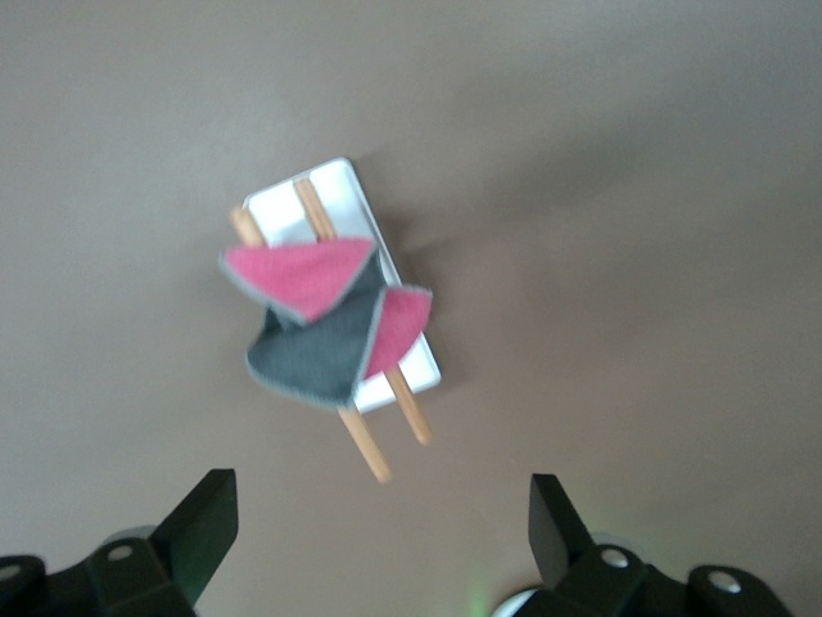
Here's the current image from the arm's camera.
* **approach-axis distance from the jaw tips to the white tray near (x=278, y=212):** 29.7 centimetres
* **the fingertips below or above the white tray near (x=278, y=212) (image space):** below
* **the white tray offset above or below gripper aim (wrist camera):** up: 12.8 centimetres
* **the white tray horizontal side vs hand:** left
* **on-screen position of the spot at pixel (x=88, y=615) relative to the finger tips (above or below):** below
